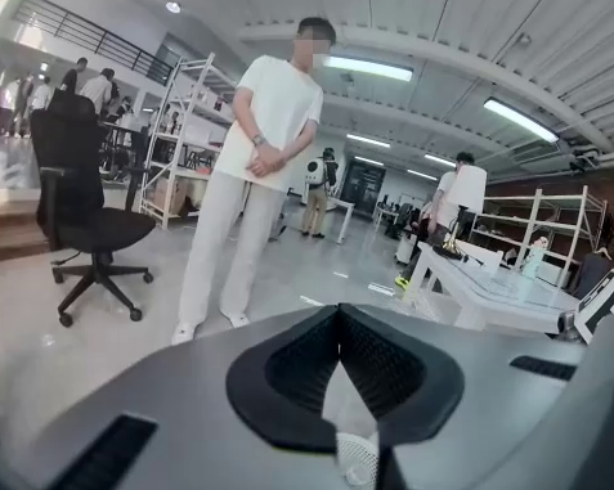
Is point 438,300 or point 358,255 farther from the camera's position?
point 358,255

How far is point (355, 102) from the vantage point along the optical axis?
10.484ft

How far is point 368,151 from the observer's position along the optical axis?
471.5cm

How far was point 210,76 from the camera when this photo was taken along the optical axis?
171.9 cm

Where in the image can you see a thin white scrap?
[345,412]

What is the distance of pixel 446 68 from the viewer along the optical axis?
1.43 m

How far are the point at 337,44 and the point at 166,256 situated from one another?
3.17 m

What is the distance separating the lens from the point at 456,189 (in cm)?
61.2

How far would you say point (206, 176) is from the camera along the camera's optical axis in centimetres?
229.5

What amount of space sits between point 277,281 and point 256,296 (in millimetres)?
324

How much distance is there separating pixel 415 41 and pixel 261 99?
208.4cm

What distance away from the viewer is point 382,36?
127.9 centimetres

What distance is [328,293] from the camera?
177.4cm

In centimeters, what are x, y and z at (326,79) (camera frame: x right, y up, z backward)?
(26.5, 300.1, -274.3)

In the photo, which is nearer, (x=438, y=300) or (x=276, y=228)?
(x=438, y=300)

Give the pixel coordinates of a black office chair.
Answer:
(83, 207)

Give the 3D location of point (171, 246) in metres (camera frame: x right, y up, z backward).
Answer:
(-1.279, -0.048, -1.709)

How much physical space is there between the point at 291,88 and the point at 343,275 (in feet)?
6.33

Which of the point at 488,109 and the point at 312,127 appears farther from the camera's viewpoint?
the point at 488,109
